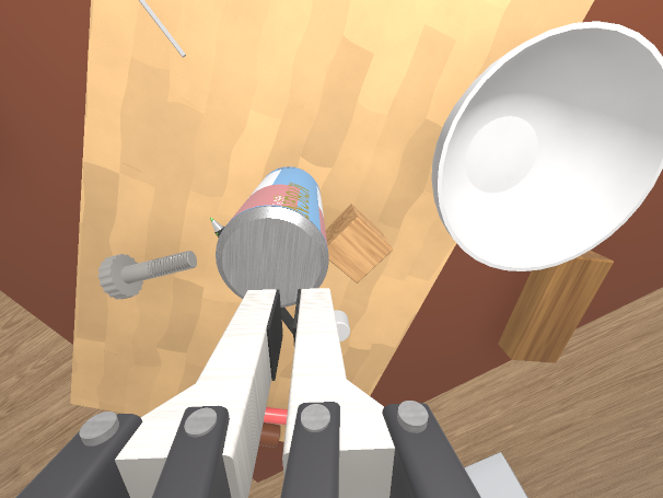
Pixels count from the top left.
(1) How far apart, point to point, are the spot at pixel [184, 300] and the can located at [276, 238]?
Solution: About 20.9 centimetres
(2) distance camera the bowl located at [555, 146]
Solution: About 25.1 centimetres
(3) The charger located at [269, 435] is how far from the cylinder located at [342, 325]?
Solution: About 17.9 centimetres
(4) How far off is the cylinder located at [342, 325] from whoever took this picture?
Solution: About 29.2 centimetres
